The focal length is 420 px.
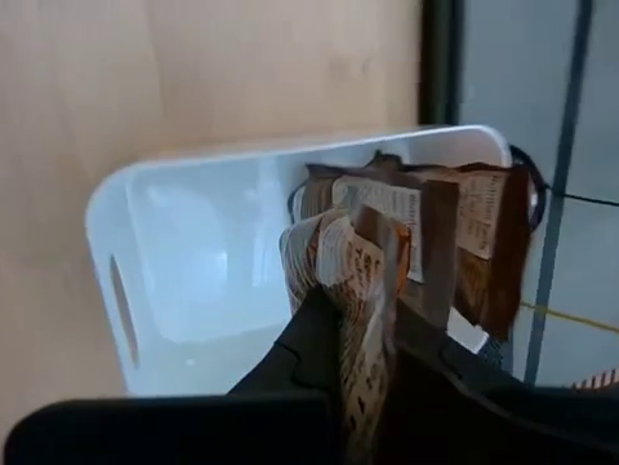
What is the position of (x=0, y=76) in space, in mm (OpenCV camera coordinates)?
(-145, -73, 193)

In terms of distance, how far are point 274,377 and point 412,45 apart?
24.8cm

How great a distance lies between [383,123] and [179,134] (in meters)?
0.13

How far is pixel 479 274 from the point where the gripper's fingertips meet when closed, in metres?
0.10

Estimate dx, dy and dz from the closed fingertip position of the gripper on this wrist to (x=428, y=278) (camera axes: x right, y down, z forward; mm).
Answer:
(37, -1, 53)

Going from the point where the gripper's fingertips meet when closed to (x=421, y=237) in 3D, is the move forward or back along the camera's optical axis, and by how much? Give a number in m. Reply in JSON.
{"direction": "forward", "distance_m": 0.053}

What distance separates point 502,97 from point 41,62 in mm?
299

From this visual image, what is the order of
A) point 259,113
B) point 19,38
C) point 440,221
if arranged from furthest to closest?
point 259,113
point 19,38
point 440,221

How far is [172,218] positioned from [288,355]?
0.19 m

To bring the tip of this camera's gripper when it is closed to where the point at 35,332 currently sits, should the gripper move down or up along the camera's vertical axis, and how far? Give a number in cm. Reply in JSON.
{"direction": "down", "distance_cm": 3.8}

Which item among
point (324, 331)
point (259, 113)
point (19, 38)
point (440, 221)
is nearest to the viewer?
point (324, 331)

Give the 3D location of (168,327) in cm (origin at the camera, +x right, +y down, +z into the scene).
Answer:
(-8.8, 5.9, 26.0)

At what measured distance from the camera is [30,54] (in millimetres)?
195

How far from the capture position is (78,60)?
0.662 feet

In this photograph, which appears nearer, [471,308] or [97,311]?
[471,308]

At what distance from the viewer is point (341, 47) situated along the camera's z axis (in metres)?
0.24

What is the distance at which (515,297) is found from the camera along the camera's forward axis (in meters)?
0.18

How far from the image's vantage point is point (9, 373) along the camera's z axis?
23.8cm

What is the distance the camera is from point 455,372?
0.210 ft

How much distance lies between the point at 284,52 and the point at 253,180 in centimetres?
7.4

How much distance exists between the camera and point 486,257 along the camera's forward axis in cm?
18.1

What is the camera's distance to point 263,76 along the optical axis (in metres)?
0.23

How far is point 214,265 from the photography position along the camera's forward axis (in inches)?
10.12

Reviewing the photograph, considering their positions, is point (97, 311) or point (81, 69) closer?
point (81, 69)

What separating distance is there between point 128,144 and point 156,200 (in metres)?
0.03

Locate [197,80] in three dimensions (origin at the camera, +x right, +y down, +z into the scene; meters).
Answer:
(-0.060, -0.081, 0.223)

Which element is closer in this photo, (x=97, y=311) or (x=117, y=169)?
(x=117, y=169)
